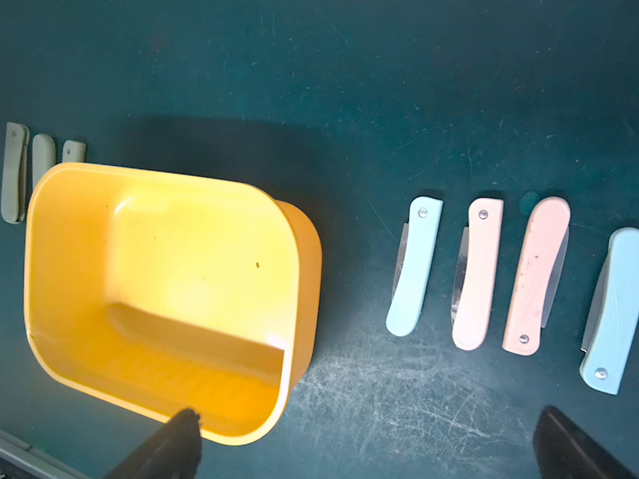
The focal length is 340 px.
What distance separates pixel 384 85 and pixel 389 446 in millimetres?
258

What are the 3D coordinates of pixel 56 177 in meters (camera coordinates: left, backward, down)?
(0.213, -0.302, -0.047)

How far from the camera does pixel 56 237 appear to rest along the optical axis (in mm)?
317

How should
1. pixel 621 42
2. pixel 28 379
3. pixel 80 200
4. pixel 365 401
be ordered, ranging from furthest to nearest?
1. pixel 28 379
2. pixel 80 200
3. pixel 365 401
4. pixel 621 42

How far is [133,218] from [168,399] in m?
0.164

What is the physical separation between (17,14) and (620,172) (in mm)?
591

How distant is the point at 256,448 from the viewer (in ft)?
1.015

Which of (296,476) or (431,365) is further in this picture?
(296,476)

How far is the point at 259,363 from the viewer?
0.970ft

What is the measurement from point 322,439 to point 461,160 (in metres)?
0.234

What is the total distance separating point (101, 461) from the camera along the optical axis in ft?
1.266

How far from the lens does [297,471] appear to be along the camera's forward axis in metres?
0.295

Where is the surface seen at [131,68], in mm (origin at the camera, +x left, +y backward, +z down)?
(179, -348, -153)

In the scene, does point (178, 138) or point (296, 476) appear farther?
point (178, 138)

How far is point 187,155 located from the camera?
32.5 centimetres

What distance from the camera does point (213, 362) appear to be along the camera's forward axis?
0.310 metres

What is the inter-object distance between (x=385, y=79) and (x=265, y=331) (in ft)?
0.692

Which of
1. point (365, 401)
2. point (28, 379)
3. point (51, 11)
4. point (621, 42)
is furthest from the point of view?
point (28, 379)

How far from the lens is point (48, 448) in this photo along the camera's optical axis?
0.418 metres

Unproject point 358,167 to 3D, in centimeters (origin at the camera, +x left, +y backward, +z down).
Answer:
(-3.2, -26.2, -5.2)

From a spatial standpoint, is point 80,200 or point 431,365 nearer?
point 431,365

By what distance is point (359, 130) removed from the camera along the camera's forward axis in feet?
0.856

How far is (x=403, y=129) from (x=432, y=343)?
150 mm
